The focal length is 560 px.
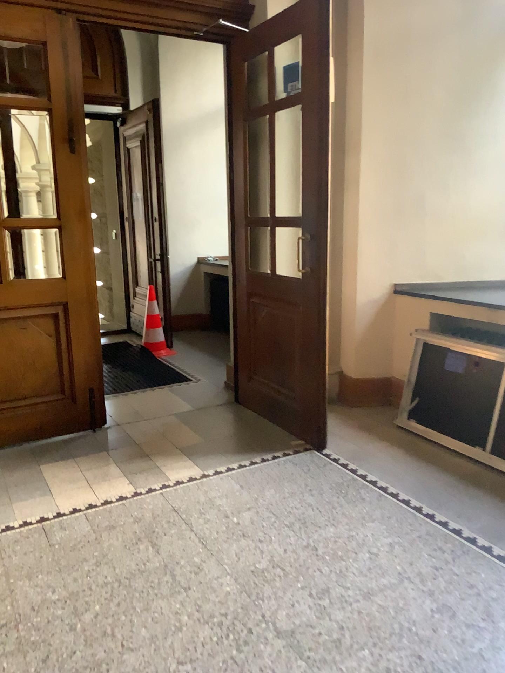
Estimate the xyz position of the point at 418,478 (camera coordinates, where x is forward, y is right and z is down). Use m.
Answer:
(3.09, 0.92, 0.83)

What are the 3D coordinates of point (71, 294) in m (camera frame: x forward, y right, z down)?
(3.67, -1.18, -0.23)

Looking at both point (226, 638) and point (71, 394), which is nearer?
point (226, 638)

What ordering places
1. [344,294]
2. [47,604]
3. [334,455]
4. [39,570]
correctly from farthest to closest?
[344,294], [334,455], [39,570], [47,604]

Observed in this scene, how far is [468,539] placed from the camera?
8.20 ft

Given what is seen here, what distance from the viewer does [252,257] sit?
419 cm

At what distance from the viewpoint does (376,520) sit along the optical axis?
8.77 ft

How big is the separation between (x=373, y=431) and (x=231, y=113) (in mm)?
2462

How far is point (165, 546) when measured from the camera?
8.13 ft

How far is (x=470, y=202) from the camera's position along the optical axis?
4109 mm

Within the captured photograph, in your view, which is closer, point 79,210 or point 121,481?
point 121,481

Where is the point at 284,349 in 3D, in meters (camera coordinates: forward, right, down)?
(3.77, 0.22, 0.14)

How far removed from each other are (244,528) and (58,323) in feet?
6.17

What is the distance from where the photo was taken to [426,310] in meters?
3.95

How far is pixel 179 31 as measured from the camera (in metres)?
3.60

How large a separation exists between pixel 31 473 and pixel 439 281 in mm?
3086

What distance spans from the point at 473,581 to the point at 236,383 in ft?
7.86

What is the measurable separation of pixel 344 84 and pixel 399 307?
1.64 m

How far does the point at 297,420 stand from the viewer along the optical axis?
12.0 feet

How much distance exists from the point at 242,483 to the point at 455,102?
3.02 metres

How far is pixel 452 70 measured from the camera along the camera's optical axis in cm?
392

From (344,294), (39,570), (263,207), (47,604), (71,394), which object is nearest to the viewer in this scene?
(47,604)
